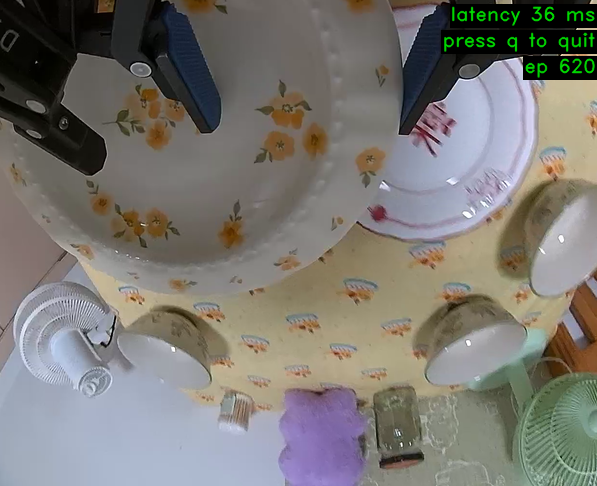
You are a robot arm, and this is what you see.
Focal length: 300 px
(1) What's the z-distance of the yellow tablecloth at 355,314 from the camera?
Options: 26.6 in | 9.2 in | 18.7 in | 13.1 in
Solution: 13.1 in
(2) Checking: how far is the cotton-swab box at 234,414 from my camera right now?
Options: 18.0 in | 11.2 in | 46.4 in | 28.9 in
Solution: 18.0 in
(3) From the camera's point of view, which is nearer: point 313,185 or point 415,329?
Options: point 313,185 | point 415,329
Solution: point 313,185
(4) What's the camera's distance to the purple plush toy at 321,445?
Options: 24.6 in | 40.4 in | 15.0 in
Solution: 15.0 in
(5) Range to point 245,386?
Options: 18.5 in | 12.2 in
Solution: 18.5 in
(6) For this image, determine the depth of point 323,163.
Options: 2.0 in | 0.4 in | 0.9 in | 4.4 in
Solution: 4.4 in
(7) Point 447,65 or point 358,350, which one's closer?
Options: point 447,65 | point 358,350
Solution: point 447,65
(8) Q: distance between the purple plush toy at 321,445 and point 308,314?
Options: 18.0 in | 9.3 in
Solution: 9.3 in
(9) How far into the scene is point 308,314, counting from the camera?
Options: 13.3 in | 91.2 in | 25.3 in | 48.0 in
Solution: 13.3 in
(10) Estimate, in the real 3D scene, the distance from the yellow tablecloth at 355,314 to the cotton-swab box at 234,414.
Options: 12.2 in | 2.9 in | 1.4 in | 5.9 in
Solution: 12.2 in
